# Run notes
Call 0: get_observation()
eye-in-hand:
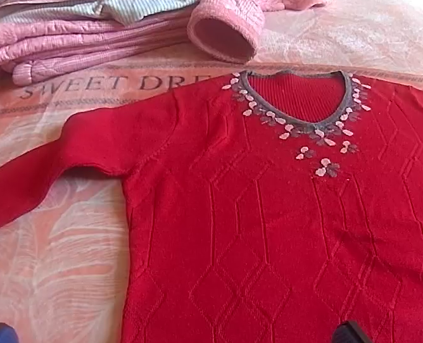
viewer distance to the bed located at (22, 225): 373 millimetres
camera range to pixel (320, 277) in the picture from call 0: 315 millimetres
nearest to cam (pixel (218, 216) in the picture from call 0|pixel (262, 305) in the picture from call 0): Pixel (262, 305) in the picture from call 0
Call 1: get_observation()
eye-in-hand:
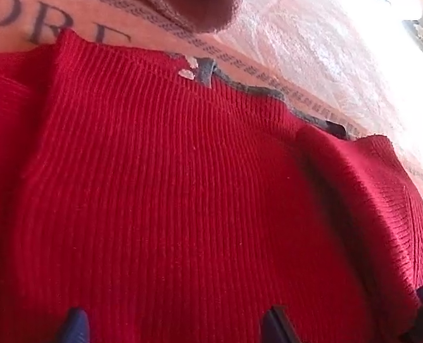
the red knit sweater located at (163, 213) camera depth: 164 millimetres
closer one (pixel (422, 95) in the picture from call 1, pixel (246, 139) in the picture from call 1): Pixel (246, 139) in the picture from call 1
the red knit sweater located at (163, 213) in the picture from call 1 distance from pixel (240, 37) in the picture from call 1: 229 millimetres
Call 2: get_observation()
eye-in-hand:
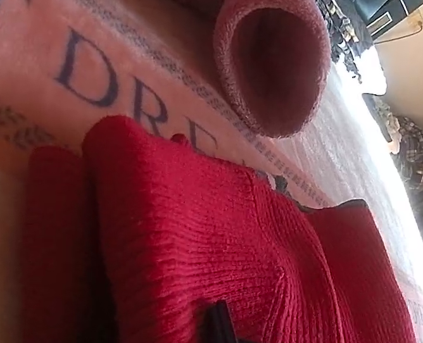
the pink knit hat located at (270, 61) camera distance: 274 millimetres
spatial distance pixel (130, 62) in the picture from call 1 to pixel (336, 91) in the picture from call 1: 277 millimetres
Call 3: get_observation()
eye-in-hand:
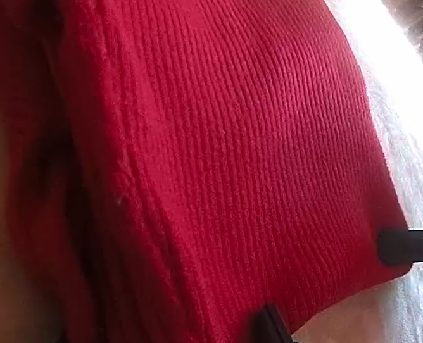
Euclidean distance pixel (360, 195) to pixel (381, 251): 33 millimetres
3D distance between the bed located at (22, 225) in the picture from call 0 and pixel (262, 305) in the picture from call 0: 259 millimetres
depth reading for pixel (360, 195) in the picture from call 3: 169 millimetres
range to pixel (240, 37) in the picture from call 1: 339 millimetres
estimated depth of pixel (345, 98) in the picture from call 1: 424 millimetres
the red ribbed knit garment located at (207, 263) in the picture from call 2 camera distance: 112 millimetres
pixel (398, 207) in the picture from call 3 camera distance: 186 millimetres
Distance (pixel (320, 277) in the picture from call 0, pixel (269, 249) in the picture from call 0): 52 millimetres
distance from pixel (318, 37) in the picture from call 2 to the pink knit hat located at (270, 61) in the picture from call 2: 52 millimetres
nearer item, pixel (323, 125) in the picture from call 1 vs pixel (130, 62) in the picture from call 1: Pixel (130, 62) in the picture from call 1
